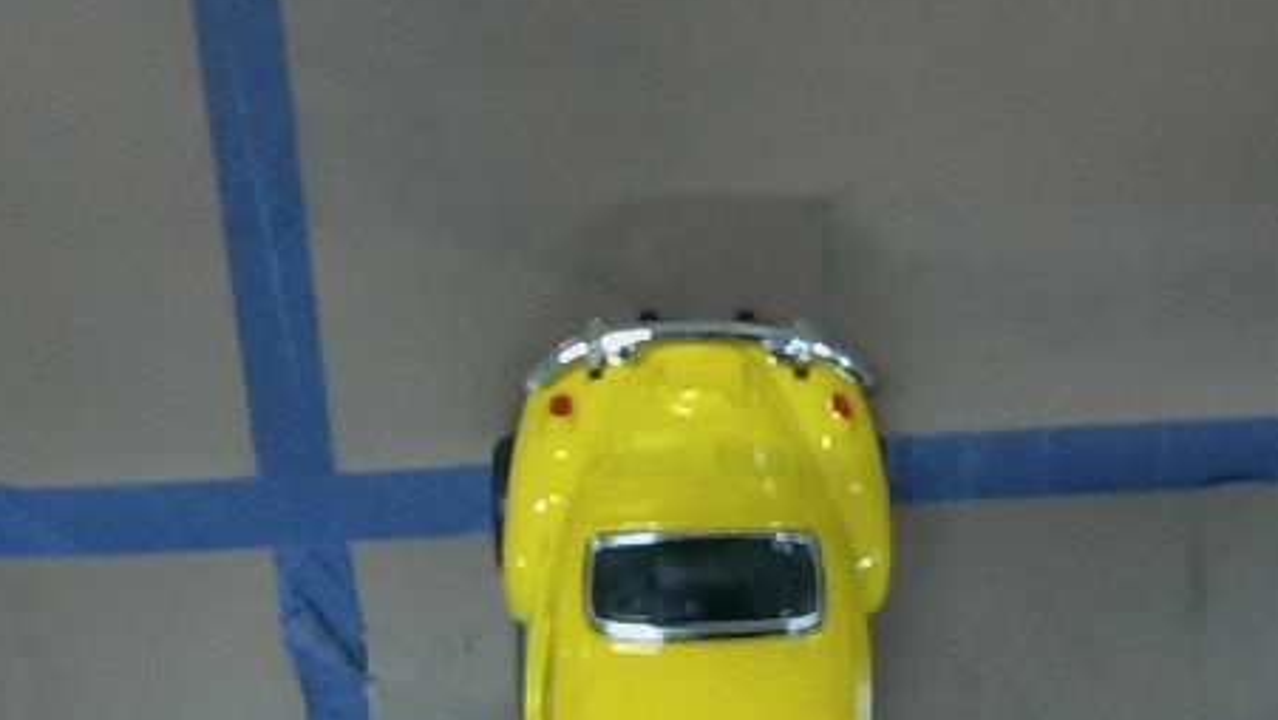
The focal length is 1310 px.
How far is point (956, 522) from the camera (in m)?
0.180
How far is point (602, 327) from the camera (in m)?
0.166
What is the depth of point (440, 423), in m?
0.172
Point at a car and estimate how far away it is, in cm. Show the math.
Pixel: (692, 508)
Edge pixels: (522, 647), (868, 647)
Size in the image = 868 - 522 = 346 px
Actual size ≈ 4.1 cm
Distance = focal length · actual size / size in the image = 1310 · 4.1 / 346 = 15.5 cm
